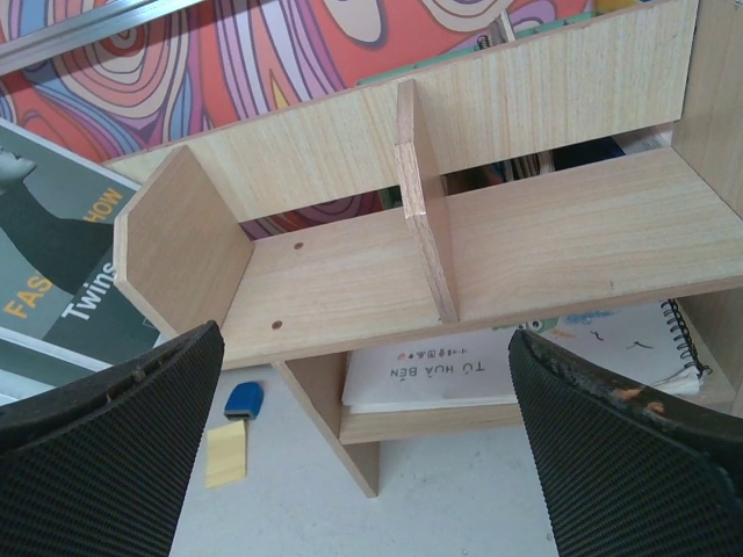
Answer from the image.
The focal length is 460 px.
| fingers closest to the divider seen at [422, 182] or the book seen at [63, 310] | divider |
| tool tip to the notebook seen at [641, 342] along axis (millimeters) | 115 |
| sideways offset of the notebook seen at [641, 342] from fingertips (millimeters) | 215 right |
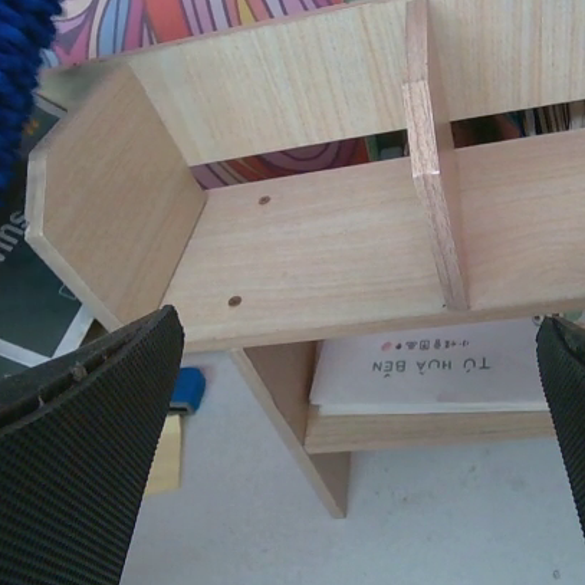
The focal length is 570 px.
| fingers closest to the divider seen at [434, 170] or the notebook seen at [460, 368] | divider |
